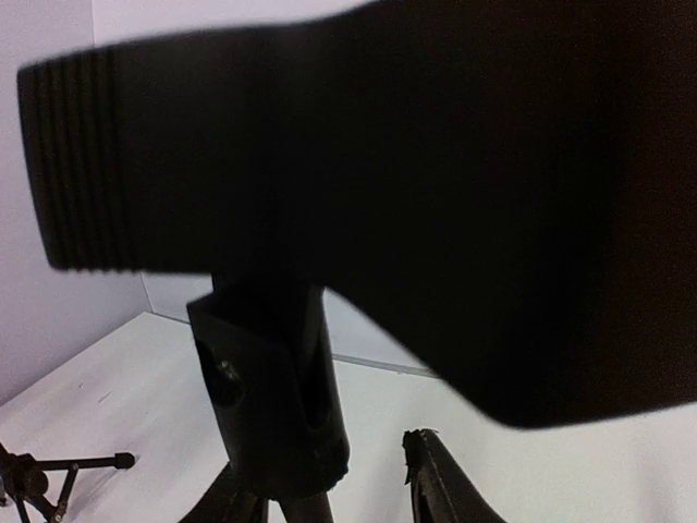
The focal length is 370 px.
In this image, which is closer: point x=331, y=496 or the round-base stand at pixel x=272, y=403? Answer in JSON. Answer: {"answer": "round-base stand at pixel x=272, y=403"}
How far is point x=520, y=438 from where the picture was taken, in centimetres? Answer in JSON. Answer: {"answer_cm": 28.2}
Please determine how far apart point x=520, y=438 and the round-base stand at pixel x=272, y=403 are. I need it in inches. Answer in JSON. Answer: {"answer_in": 12.5}
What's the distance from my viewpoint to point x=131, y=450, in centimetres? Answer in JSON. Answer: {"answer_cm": 31.0}
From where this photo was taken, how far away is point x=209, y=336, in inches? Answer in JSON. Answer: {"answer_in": 1.9}
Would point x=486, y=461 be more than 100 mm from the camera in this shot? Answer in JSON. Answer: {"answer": true}
